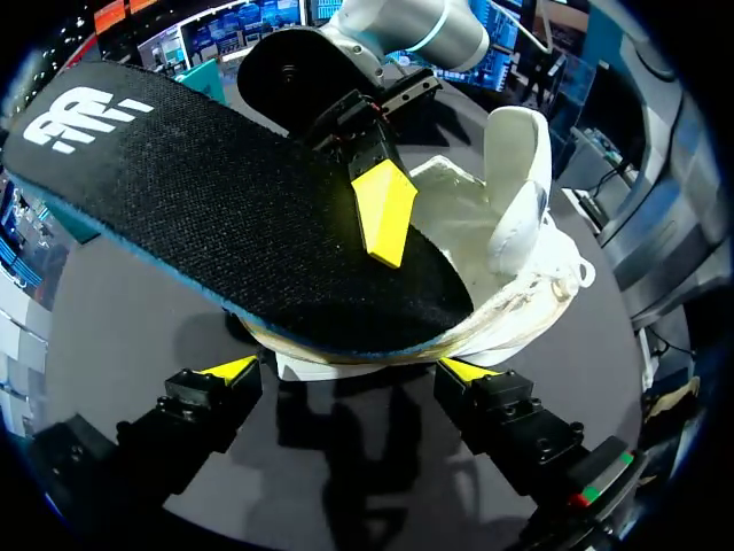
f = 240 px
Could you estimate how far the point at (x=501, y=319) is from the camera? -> 4.9 inches
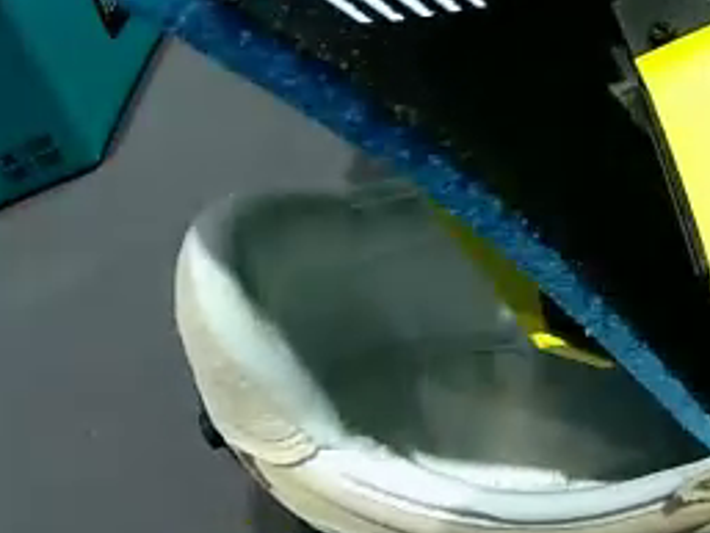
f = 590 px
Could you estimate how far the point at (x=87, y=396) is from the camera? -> 9.3 inches
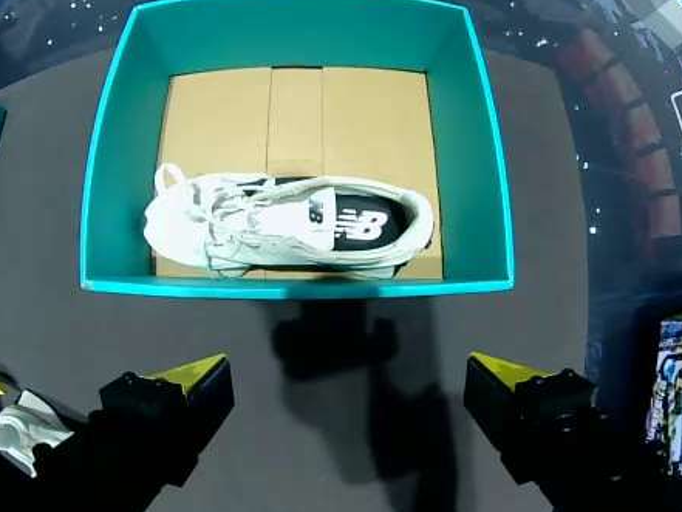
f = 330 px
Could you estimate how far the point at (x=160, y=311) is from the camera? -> 13.7 inches
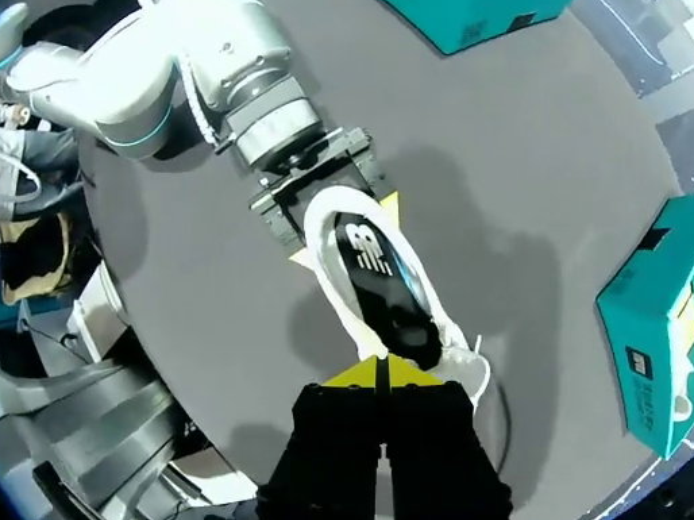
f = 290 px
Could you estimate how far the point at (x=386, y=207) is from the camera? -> 10.6 inches
